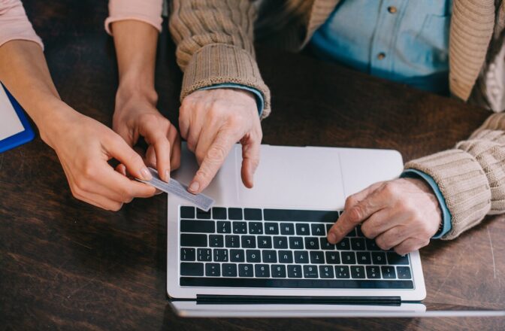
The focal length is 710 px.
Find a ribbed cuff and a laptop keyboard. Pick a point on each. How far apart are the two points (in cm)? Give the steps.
Ribbed cuff: pixel (458, 186), depth ≈ 85.5 cm
Laptop keyboard: pixel (282, 251), depth ≈ 82.1 cm
Gap across the image ≈ 22.5 cm
Depth gap = 85.5 - 82.1 = 3.4 cm
Distance = √(gap across the image² + depth gap²) = √(22.5² + 3.4²) = 22.8 cm
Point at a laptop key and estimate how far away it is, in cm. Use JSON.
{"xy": [198, 226], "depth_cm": 81.9}
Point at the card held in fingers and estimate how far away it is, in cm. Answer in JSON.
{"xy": [179, 191], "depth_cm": 80.9}
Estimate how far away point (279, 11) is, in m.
1.120
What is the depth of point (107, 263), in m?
0.801
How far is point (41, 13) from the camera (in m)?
0.974
